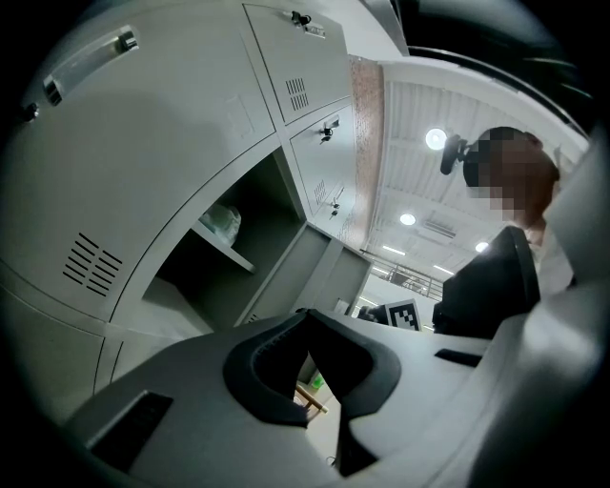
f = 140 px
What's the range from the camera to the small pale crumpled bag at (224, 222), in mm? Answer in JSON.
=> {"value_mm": 352}
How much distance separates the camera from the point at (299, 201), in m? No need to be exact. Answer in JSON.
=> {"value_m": 0.40}
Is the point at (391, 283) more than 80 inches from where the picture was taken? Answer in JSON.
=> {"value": true}
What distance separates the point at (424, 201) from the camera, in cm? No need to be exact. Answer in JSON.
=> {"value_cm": 353}
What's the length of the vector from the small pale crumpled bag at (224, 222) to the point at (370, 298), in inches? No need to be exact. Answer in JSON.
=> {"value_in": 193}
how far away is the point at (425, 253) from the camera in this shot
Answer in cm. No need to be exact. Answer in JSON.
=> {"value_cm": 471}
